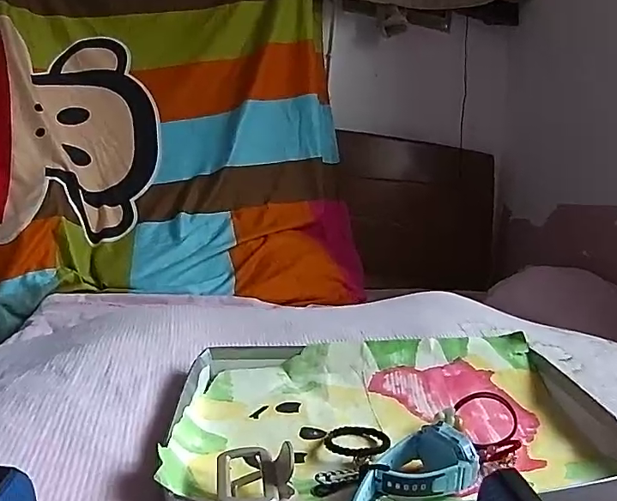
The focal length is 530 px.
- Please tell me the depth of pixel (x=592, y=475) as seen from the camera. [cm] No need to be exact.
- 34cm
- what depth is pixel (x=202, y=339) at
[cm] No need to be exact.
- 57cm
- Find the distance between pixel (x=508, y=322) and the camera. [cm] No need to be exact.
- 67cm
- Tell me the distance between the camera and pixel (x=435, y=63). [cm] No need to be exact.
- 188cm
- Compute the depth of pixel (x=613, y=181) in camera coordinates. [cm] No need to be exact.
- 133cm
- Guess how far pixel (x=43, y=484) is from the lens. [cm] No need to be exact.
- 27cm
- What's the 3D distance pixel (x=514, y=401) to pixel (x=592, y=475), in cm? No need to be exact.
- 13cm
